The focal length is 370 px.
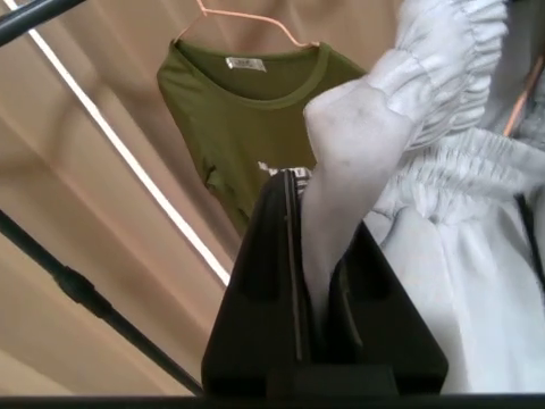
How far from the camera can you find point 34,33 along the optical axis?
0.458 m

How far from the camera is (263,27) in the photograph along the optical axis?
23.28 inches

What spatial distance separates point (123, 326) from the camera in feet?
1.838

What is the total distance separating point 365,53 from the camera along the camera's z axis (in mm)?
697

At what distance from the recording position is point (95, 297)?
526mm
